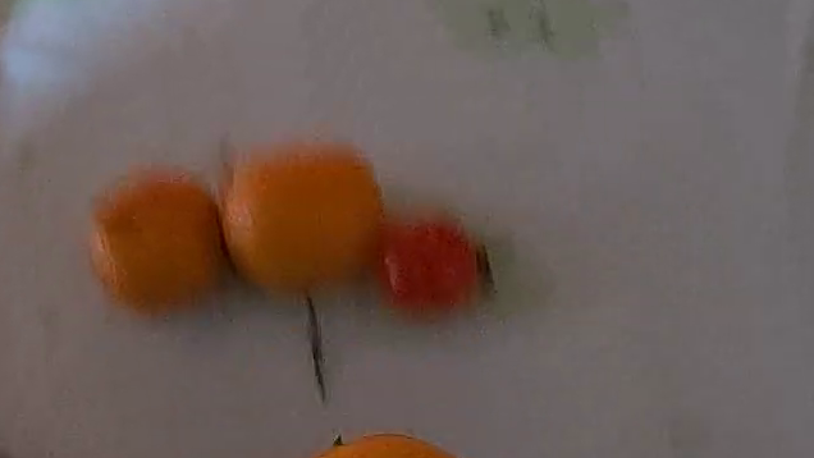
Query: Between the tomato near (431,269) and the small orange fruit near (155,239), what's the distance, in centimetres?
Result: That's roughly 7.0 cm.
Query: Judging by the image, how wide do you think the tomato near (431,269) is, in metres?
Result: I'd say 0.025 m.
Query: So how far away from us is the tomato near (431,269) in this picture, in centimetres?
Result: That's 18.7 cm.
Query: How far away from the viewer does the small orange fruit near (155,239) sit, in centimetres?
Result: The camera is 19.1 cm from the small orange fruit near (155,239).
